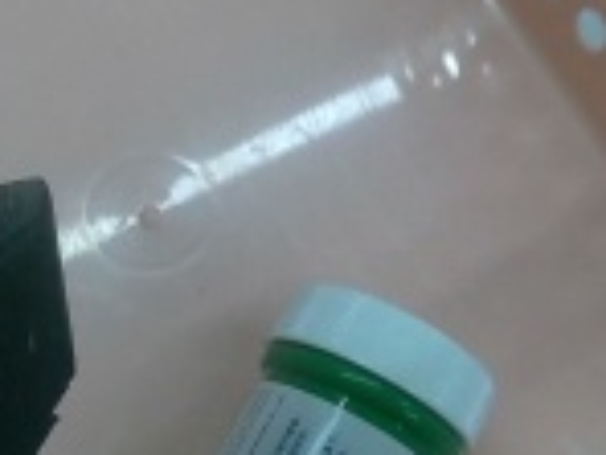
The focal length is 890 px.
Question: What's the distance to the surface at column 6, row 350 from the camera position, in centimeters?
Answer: 8.6 centimeters

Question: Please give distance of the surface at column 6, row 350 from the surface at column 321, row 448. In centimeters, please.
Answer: 6.4 centimeters

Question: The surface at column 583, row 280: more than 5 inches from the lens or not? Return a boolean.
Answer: true

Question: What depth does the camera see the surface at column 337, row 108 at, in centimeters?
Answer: 19.9 centimeters

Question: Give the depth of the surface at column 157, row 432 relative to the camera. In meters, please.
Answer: 0.171 meters

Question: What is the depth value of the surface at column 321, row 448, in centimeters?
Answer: 13.7 centimeters

